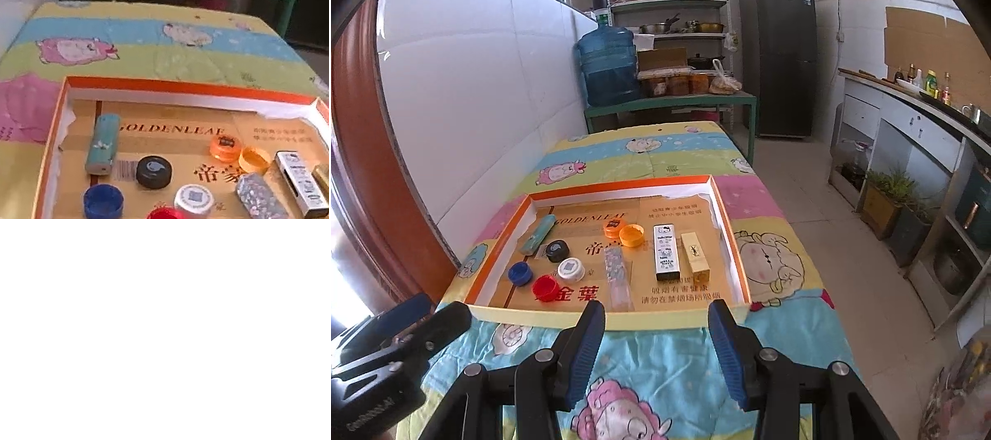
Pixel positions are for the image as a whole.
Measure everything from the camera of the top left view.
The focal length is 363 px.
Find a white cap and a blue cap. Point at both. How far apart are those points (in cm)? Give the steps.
White cap: at (194, 198), depth ≈ 28.1 cm
Blue cap: at (103, 203), depth ≈ 26.3 cm
Difference across the image ≈ 6.8 cm
Depth difference = 28.1 - 26.3 = 1.8 cm
Straight-line distance = √(difference across the image² + depth difference²) = √(6.8² + 1.8²) = 7.0 cm
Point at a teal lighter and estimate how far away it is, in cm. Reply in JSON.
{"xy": [101, 145], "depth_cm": 30.8}
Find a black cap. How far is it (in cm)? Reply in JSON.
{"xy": [155, 171], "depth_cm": 29.6}
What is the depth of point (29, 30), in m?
0.539
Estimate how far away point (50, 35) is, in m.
0.527
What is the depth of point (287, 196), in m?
0.322
